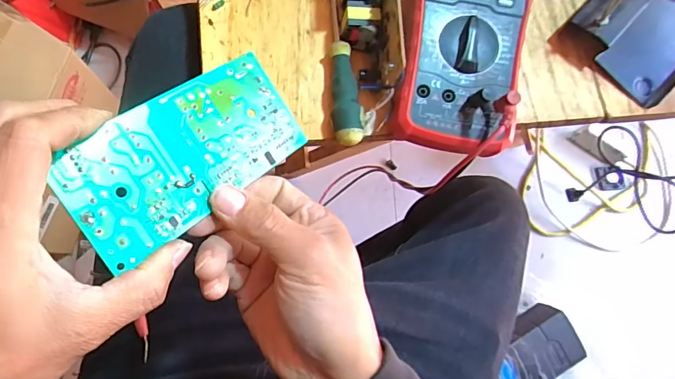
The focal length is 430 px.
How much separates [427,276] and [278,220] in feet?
0.971

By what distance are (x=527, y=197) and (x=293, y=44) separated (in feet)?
2.454

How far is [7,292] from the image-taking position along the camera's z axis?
0.168m

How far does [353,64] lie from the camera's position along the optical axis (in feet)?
1.177

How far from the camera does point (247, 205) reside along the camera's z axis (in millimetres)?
241

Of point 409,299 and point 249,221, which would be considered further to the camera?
point 409,299

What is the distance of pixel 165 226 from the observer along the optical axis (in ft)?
0.739

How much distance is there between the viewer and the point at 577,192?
2.809 feet

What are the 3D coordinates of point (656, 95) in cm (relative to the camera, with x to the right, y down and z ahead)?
(25.6, -7.8, 37.7)

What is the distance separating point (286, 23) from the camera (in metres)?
0.357

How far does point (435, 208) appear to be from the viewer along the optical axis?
0.558 metres

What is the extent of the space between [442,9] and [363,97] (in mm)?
88

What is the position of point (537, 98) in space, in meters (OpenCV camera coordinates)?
(0.163, -0.076, 0.373)

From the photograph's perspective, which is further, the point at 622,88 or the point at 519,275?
the point at 519,275

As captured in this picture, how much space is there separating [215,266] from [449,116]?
0.651 ft

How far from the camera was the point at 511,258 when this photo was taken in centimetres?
52.5

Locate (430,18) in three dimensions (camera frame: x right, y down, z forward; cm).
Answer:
(6.8, -12.8, 32.3)

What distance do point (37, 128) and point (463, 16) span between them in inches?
11.37

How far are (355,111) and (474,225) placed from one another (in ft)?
0.894

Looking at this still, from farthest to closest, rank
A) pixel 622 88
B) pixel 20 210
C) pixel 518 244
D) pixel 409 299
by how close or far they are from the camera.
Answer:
pixel 518 244 → pixel 409 299 → pixel 622 88 → pixel 20 210

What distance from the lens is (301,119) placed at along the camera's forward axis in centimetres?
34.3

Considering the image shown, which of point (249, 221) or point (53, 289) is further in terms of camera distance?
point (249, 221)

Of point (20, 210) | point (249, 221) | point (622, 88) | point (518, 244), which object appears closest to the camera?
point (20, 210)
